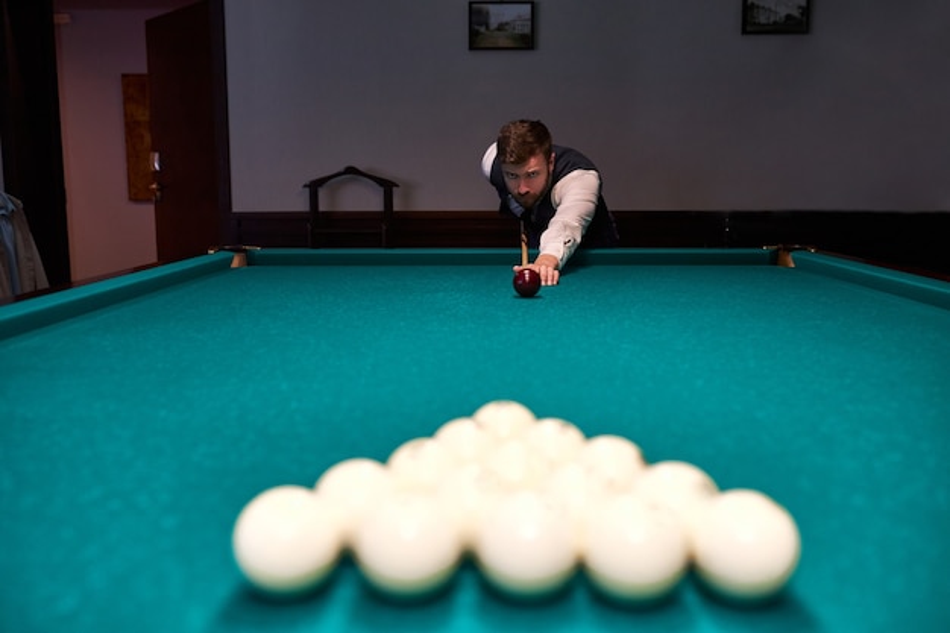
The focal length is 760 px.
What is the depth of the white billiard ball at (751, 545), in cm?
55.6
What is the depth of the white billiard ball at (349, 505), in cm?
64.2
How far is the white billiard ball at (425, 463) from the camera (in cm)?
70.0
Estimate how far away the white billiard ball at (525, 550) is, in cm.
55.5
